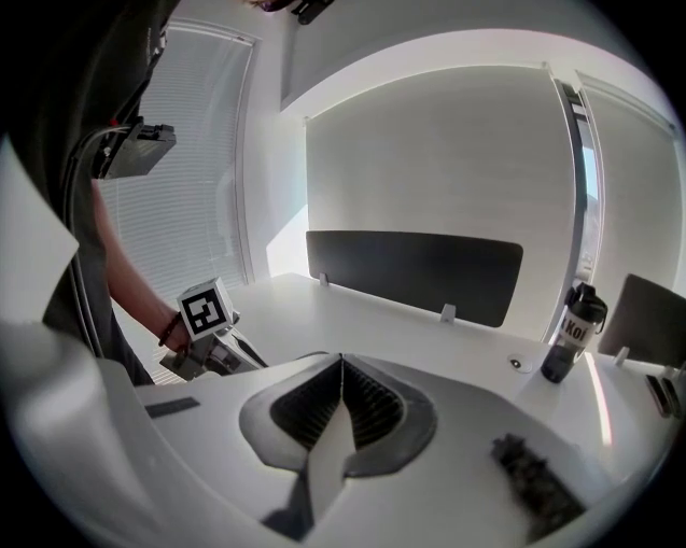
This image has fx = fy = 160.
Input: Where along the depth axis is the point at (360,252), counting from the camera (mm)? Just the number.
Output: 587
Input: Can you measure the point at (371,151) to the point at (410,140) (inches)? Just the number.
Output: 7.2
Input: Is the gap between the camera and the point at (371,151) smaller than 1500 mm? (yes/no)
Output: yes
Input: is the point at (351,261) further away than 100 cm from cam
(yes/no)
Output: no
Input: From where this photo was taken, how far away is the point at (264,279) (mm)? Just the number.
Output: 873
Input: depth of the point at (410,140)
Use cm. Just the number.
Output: 50.5
